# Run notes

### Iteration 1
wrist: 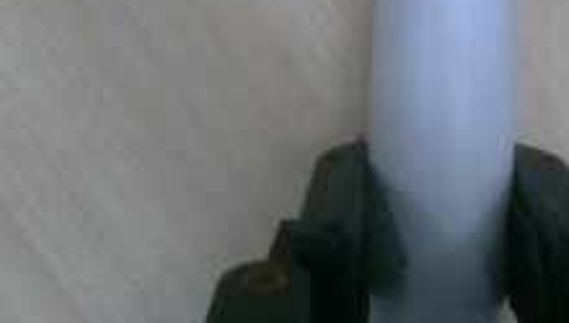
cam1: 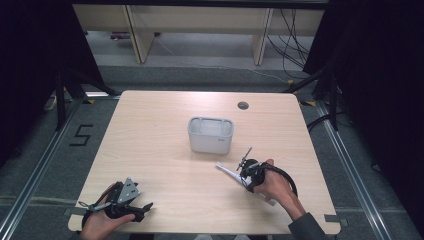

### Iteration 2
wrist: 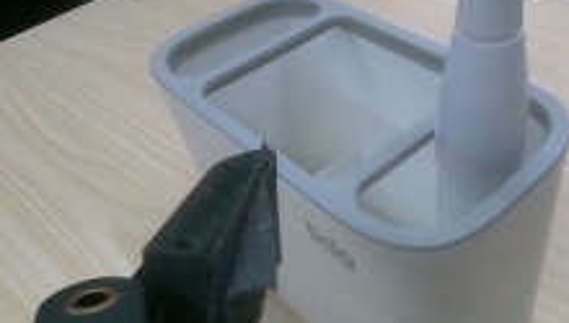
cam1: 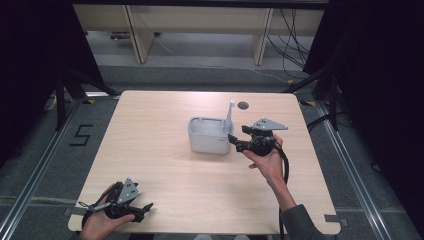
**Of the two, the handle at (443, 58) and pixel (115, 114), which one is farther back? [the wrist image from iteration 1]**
Pixel (115, 114)

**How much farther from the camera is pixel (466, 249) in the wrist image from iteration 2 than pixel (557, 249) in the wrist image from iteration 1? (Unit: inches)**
2.5 inches

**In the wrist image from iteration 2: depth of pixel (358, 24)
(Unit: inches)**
8.5 inches

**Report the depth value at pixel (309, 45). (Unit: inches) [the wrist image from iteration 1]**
4.2 inches

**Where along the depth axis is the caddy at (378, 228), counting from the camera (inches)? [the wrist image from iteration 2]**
5.4 inches

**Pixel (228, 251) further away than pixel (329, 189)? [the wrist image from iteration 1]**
Yes

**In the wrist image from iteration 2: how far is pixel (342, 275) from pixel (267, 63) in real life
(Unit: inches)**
3.6 inches

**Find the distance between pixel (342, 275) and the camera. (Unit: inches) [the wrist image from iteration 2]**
6.5 inches

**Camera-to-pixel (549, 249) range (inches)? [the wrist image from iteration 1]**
2.8 inches

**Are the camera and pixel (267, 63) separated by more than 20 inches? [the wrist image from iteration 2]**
No

